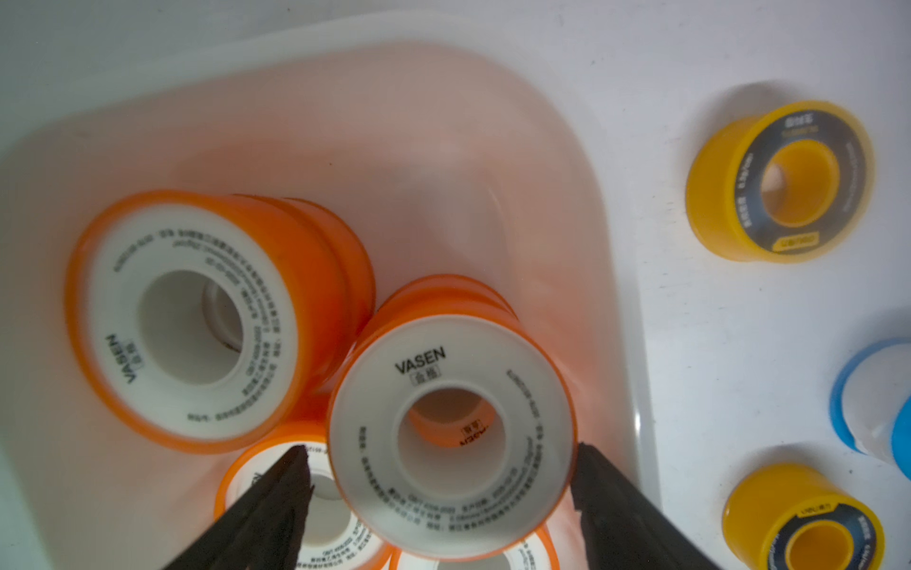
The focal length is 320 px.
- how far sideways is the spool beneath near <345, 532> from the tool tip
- Maybe 4.2 centimetres left.
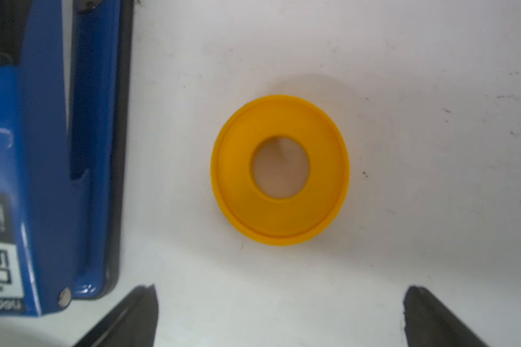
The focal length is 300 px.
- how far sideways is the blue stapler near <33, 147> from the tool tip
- Maybe 8.1 centimetres left.
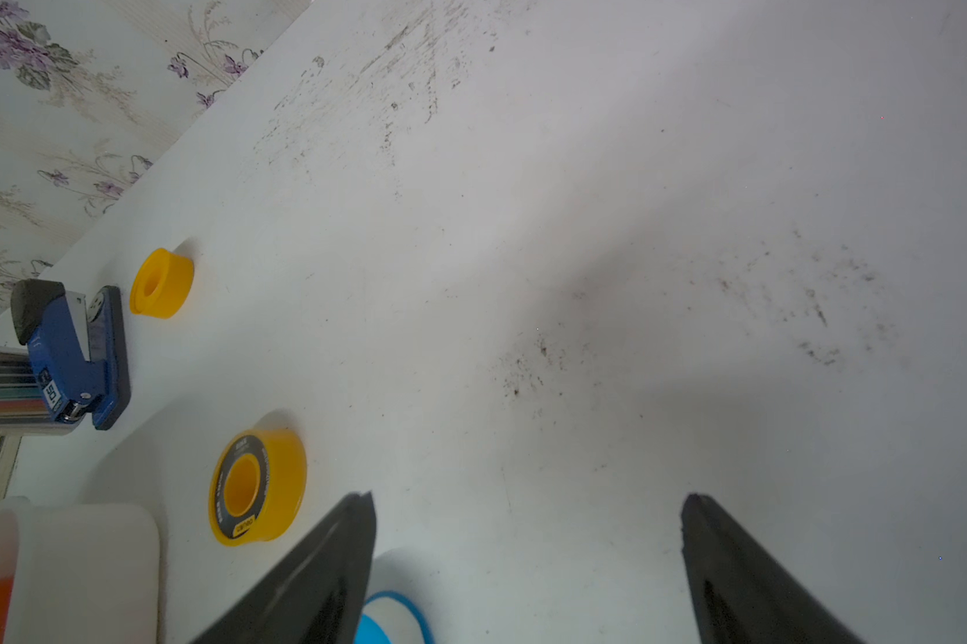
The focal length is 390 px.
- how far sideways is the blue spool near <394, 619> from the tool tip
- Maybe 5.1 centimetres left.
